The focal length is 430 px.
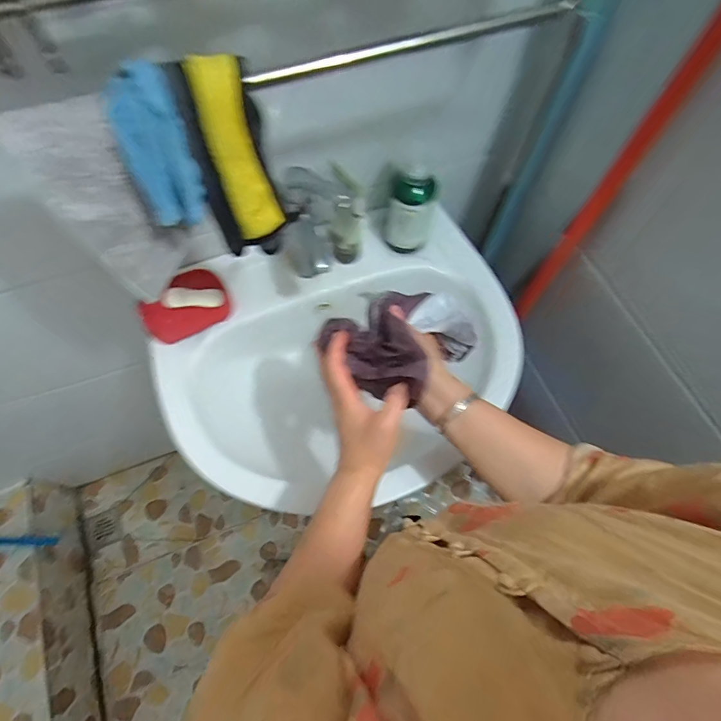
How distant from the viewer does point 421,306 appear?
56.0 cm

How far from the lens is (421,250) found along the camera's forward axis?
75.0 cm

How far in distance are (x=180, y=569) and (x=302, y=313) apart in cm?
97.3

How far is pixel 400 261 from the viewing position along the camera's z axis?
0.750 metres

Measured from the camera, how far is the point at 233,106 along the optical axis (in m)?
0.346

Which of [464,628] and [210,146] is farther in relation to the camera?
[210,146]

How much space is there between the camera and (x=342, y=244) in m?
0.694

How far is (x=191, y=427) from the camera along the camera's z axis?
609 mm

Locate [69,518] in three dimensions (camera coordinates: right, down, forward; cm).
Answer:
(-87.7, 47.7, 129.6)

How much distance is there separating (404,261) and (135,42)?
46.4cm

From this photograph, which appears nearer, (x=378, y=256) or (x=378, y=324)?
(x=378, y=324)

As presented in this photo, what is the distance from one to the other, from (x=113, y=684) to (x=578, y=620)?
144.2 centimetres

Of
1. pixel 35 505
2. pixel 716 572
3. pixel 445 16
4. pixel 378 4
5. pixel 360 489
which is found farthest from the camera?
pixel 35 505

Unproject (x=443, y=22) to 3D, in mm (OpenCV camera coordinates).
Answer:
(107, -435, 553)

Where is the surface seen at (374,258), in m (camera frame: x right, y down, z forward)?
(0.024, -0.175, 0.741)

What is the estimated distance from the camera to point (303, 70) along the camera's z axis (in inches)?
14.22

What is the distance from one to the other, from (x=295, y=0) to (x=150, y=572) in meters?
1.365

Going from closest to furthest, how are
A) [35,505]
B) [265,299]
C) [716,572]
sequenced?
[716,572]
[265,299]
[35,505]

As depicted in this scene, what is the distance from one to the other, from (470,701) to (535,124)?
796 mm

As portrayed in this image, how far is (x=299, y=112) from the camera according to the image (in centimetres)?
68.6

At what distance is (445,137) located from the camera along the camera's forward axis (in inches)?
26.71

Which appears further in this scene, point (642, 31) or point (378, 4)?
point (642, 31)

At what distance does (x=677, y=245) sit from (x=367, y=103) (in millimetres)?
484
